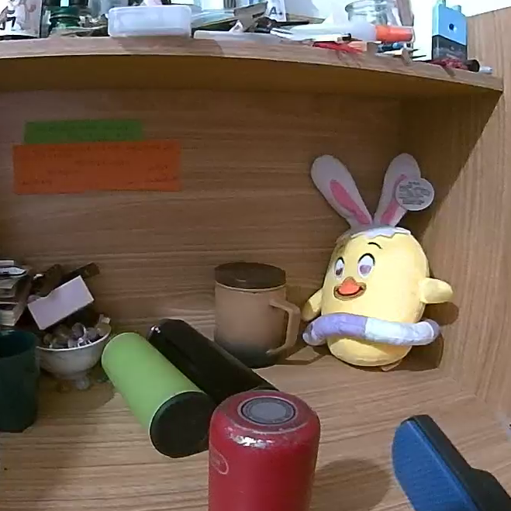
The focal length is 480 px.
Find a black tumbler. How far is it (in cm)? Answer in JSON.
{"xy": [212, 362], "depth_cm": 48.2}
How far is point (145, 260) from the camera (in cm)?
61.9
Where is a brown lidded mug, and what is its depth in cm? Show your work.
Position in the image: (253, 312)
Edges: (215, 314), (296, 314)
Size in pixels = 296 − 215 = 81 px
Actual size ≈ 10.0 cm
Depth = focal length × actual size ÷ size in pixels = 480 × 10.0 ÷ 81 = 59.3 cm
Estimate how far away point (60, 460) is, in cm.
39.9
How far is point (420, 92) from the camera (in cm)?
49.7
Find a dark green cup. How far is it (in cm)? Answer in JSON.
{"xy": [3, 378], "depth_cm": 40.6}
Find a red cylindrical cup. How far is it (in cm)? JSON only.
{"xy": [260, 494], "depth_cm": 23.3}
